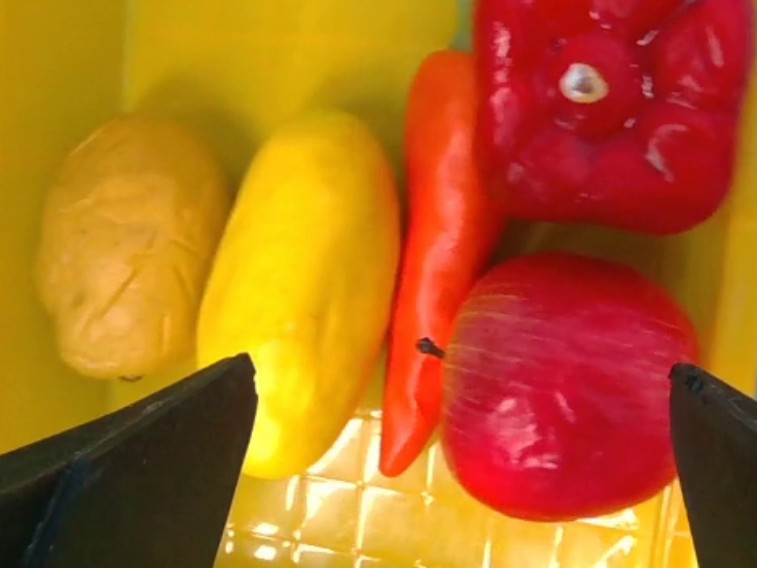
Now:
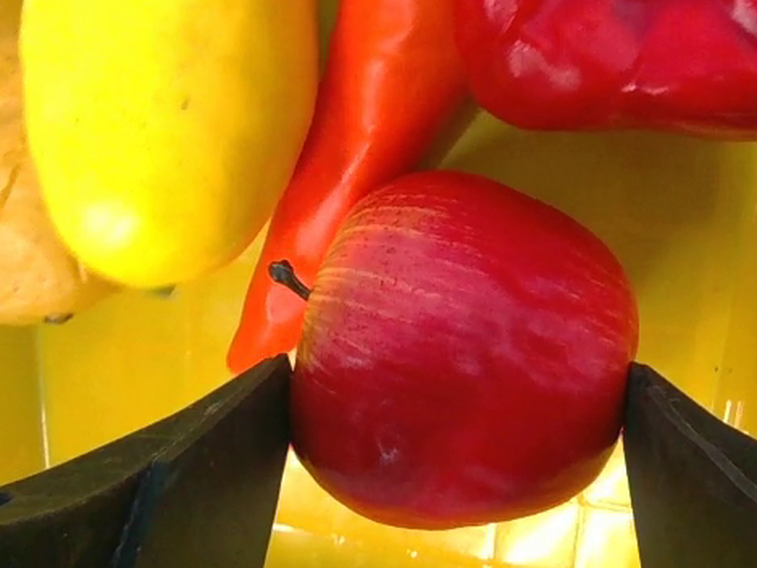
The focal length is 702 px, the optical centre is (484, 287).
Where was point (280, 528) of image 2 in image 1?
[305, 547]
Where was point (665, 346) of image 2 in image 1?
hidden
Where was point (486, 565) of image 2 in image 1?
out of view
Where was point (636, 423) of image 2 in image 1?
on the gripper
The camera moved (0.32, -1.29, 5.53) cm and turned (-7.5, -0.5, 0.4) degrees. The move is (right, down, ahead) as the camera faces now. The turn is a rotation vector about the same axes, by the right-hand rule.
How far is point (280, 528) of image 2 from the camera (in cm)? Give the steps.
Same point in image 1: (305, 547)
Lens distortion: small
Without the rotation = (305, 547) rotated by (7.5, 0.5, -0.4) degrees = (320, 448)
Shift in y = 448 - 528 = -80 px
Pixels from centre = 448 - 287 = 161 px
Depth = (focal length × move down - pixels from centre × move ahead) / shift = (702 × (-1.29) - 161 × 5.53) / (-80) = (-905.58 - 890.33) / (-80) = -1795.91 / (-80) = 22.4 cm
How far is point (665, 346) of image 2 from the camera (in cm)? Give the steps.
Same point in image 1: hidden, so can't triangulate
Estimated depth ≈ 19.4 cm
